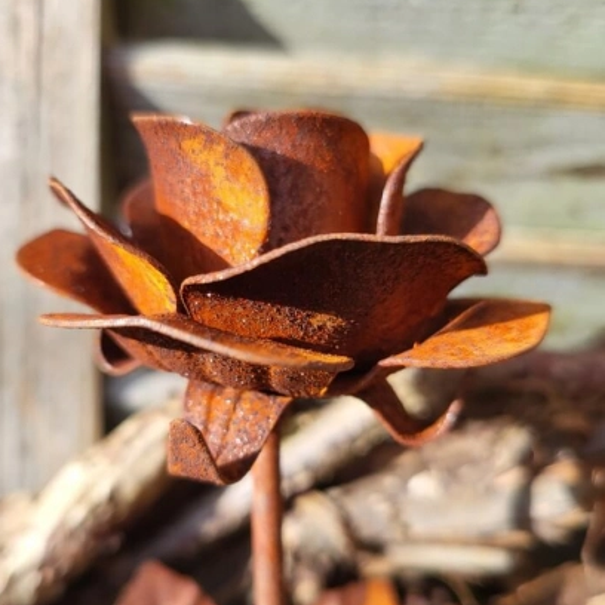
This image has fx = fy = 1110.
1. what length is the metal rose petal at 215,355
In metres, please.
0.048
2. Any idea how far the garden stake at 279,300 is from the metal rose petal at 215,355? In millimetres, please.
13
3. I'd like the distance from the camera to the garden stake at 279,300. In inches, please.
6.9
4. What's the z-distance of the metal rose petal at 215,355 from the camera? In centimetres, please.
17.4
